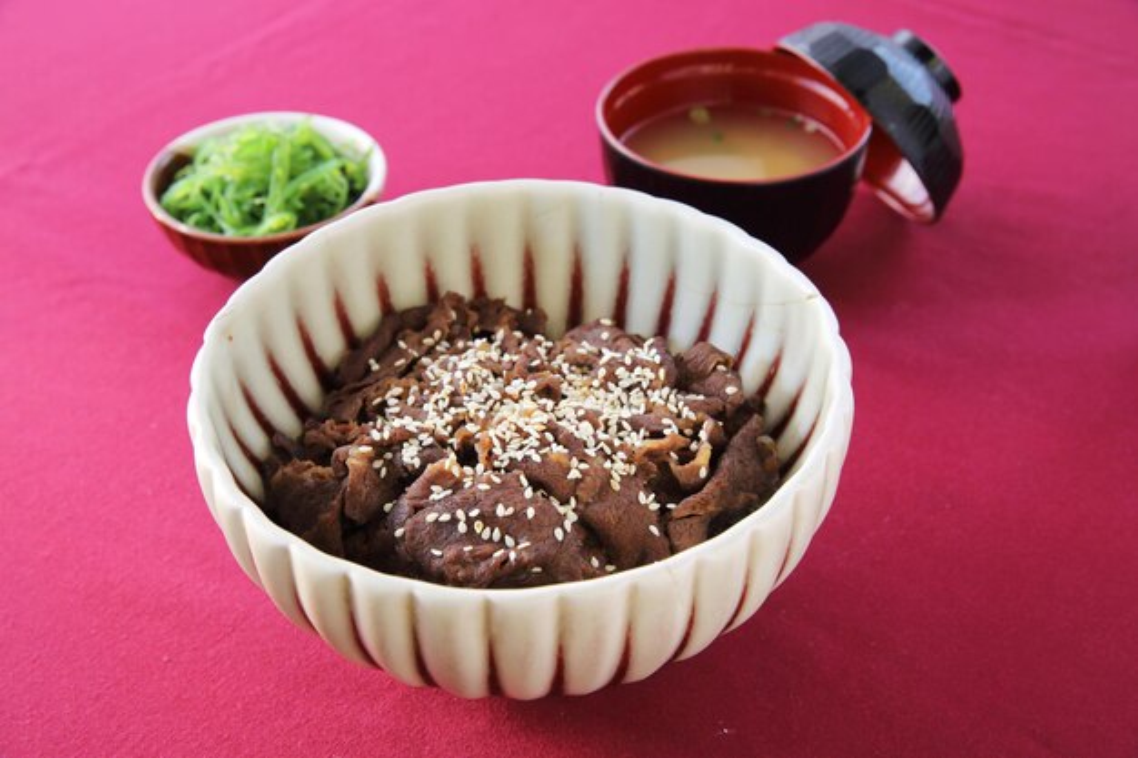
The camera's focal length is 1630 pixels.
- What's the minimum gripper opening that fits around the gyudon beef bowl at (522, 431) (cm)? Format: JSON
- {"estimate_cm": 18.2}
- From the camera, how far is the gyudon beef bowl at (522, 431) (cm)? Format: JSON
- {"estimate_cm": 44.6}
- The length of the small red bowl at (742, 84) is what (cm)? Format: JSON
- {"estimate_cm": 9.6}
